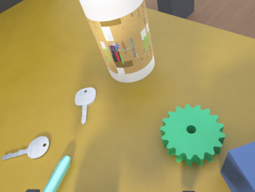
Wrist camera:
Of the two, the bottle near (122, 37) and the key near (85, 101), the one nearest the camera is the bottle.
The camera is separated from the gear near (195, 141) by 6 inches.
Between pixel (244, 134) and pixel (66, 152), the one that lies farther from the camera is pixel (66, 152).
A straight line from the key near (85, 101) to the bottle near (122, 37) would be 4 inches long.
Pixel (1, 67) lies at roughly 13 inches from the camera.
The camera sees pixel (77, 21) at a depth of 15 inches.
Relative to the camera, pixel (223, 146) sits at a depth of 7 inches.
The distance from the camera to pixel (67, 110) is 9 inches.
